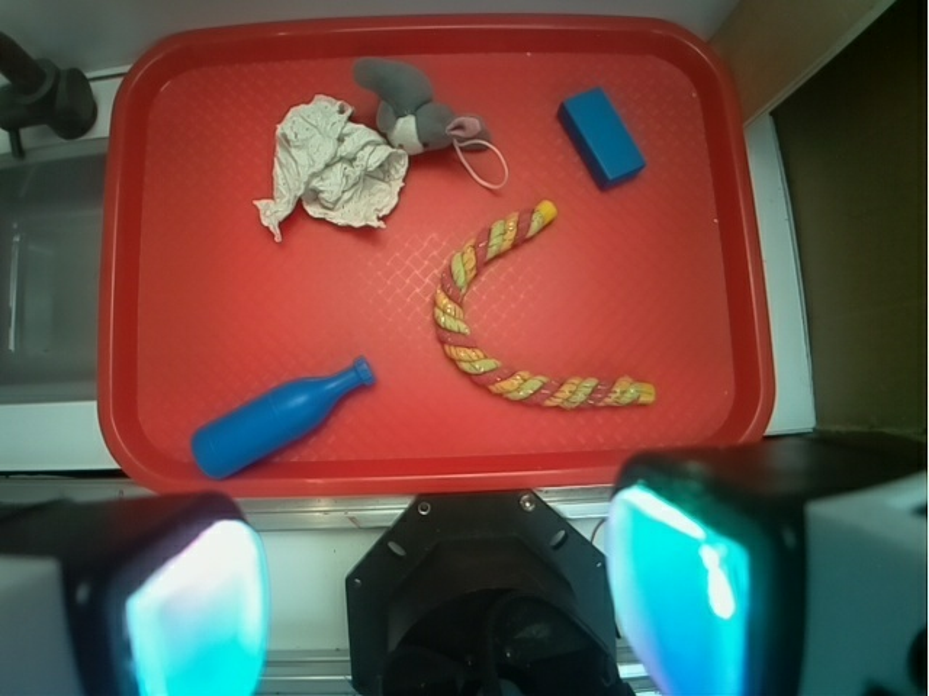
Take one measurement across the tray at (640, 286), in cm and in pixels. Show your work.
True size: about 41.6 cm
Endpoints: (104, 266), (756, 242)
Apparent size = sqrt((756 - 104)^2 + (266 - 242)^2) = 652 px
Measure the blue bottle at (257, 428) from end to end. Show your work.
True size: about 10.8 cm
Endpoints: (196, 461), (370, 368)
Apparent size = sqrt((370 - 196)^2 + (461 - 368)^2) = 197 px
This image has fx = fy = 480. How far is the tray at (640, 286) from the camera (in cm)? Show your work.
Depth = focal length * true size / apparent size = 480 * 41.6 / 652 = 30.6 cm
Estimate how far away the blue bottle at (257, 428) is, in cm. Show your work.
Depth = focal length * true size / apparent size = 480 * 10.8 / 197 = 26.3 cm
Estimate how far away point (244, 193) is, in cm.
31.0
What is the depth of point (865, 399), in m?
0.275
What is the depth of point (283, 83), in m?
0.318
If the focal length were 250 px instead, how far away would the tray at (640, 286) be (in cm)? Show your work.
Depth = focal length * true size / apparent size = 250 * 41.6 / 652 = 16.0 cm
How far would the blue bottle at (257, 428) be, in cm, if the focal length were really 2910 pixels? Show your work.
Depth = focal length * true size / apparent size = 2910 * 10.8 / 197 = 159.5 cm
